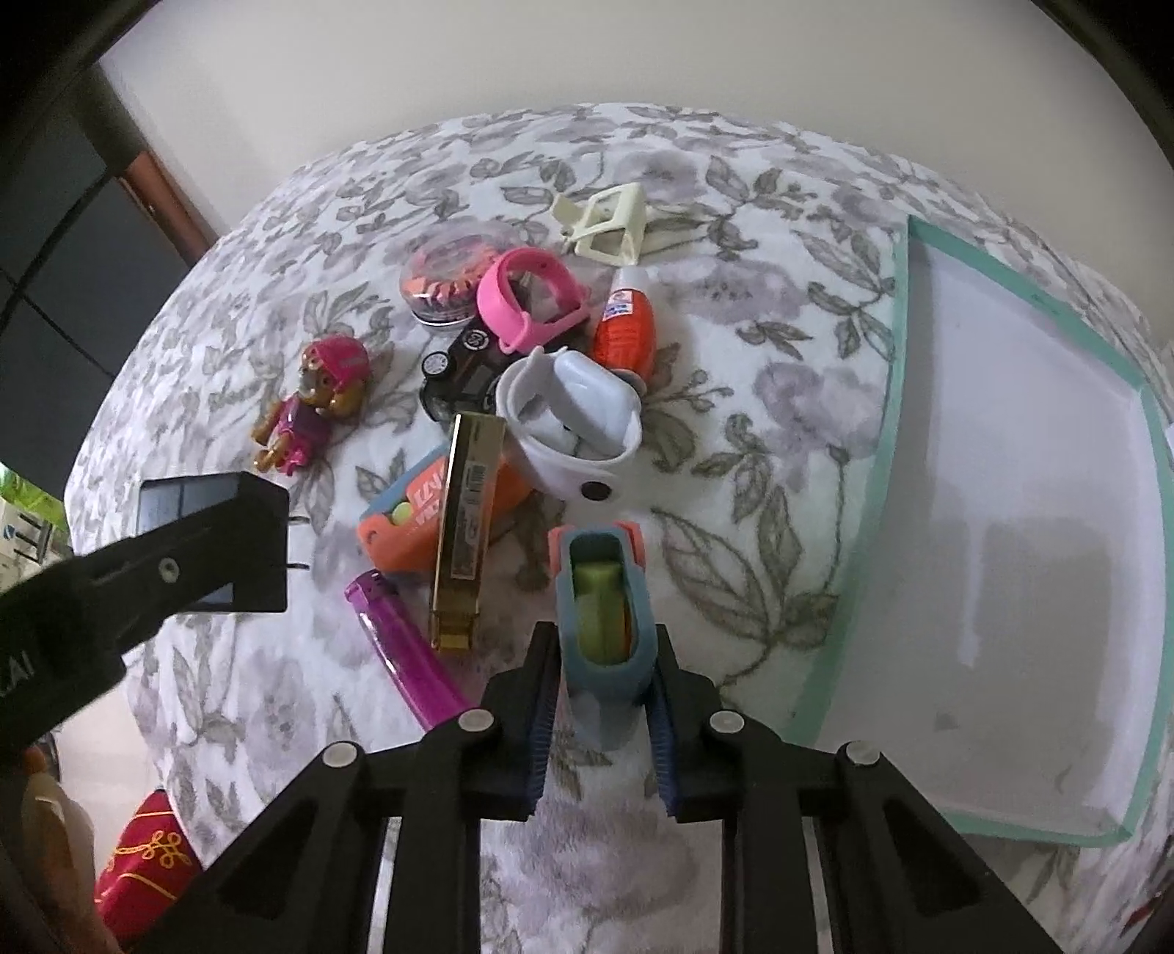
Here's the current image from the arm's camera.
1. Looking at the picture, what's the actual width of the gold bar, in centimetres? Leave out the unit.
1.6
2. From this vantage point, how far off is the floral blanket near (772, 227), in centimetres? Leave out the unit.
21.7
3. how far away is the gold bar from the camera in this shot
Use centimetres. Leave out the unit.
13.6
